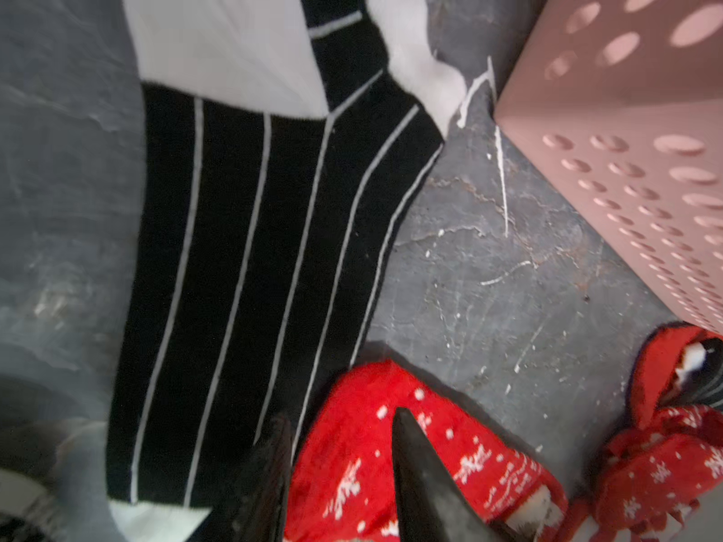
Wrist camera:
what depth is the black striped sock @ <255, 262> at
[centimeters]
I'd say 8.7 cm.
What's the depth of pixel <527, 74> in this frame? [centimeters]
Roughly 10.8 cm from the viewpoint.
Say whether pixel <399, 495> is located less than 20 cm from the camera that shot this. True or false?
True.
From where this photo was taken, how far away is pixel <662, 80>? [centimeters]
It's roughly 7.2 cm from the lens.
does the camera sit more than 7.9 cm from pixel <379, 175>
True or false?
True.
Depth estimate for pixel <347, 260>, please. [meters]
It's 0.104 m away.
